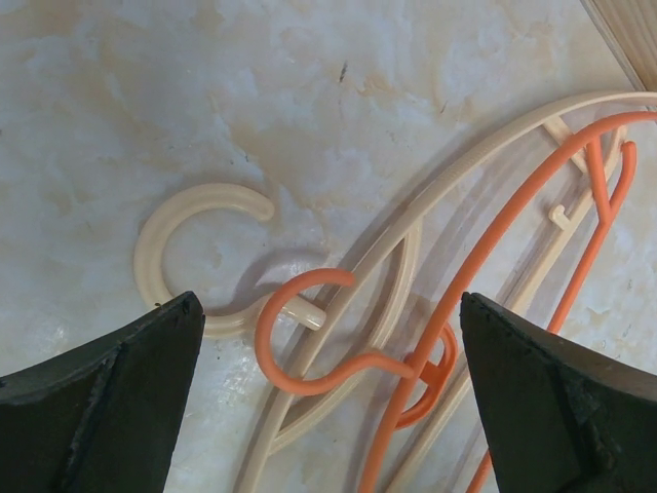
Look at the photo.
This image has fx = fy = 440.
> Work out how far the spot at pixel x=399, y=142 is from the camera's viewpoint. [inches] Answer in a sentence.
The camera is 8.3 in from the spot at pixel x=399, y=142.
> Estimate, in the real 3D scene, the distance from the orange hook at x=301, y=387 to the spot at pixel x=374, y=20. [inches] Tell me briefly.
Roughly 6.5 in in a straight line.
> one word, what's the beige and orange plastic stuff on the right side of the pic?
hangers
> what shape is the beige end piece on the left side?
open curve, like a C
> Is the spot at pixel x=374, y=20 nearer to the camera than the spot at pixel x=129, y=453, or the other way round? Answer in a sentence.
The spot at pixel x=129, y=453 is in front.
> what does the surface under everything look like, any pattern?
It has a marbled pattern of pale grey with tan and cream blotches.
